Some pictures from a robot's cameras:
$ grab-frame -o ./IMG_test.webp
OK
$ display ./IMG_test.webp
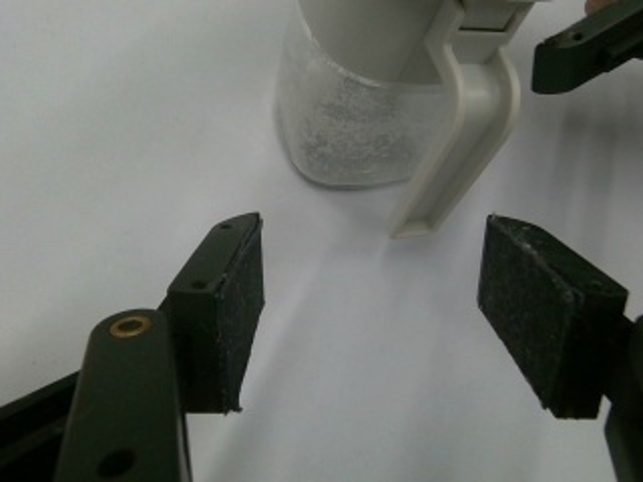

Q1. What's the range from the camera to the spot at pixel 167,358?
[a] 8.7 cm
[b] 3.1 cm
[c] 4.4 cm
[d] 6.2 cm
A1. d

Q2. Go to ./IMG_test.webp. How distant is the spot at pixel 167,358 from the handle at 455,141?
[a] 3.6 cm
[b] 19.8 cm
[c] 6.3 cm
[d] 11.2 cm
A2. d

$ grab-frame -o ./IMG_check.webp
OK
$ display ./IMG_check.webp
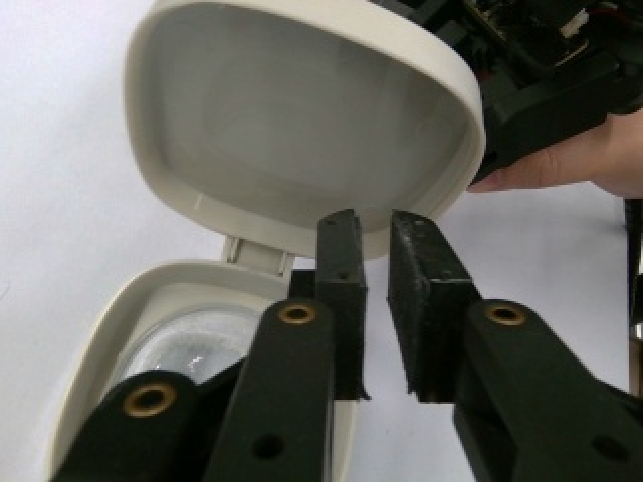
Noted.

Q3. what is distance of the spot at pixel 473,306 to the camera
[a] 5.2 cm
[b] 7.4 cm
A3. b

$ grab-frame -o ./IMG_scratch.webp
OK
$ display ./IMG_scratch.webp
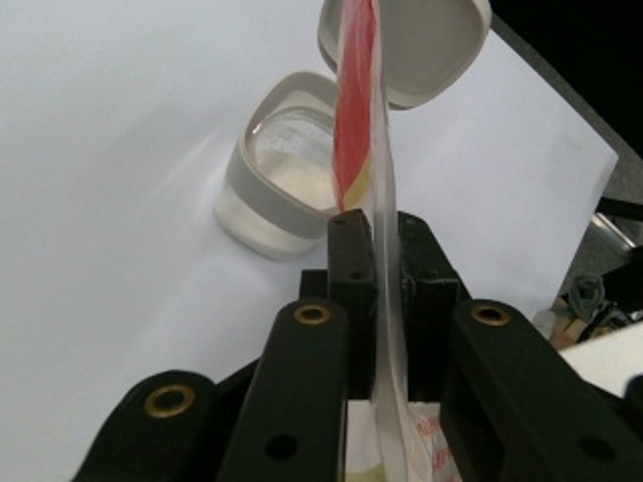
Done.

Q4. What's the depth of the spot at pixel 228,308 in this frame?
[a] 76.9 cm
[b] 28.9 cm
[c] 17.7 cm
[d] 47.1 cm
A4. b

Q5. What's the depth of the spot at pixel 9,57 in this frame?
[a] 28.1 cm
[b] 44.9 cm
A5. a

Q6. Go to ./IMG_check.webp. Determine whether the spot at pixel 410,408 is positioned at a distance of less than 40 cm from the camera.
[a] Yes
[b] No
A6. a

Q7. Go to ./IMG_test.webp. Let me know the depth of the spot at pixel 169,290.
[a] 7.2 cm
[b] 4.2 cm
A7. a

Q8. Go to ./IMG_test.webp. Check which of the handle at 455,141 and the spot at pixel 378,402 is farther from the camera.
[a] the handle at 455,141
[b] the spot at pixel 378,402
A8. b

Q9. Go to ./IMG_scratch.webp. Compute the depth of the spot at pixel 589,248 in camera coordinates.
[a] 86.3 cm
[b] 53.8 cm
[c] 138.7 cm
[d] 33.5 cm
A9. c

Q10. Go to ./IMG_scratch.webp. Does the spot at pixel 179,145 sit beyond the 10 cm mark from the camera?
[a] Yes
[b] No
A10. a

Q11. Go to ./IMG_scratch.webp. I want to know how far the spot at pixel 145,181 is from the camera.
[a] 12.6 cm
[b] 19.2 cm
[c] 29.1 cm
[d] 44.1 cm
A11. c

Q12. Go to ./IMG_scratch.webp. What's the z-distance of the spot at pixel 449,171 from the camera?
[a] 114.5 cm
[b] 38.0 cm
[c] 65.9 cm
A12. b

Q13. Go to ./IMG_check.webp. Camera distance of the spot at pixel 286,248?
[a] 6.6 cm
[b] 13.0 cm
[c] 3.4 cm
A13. b

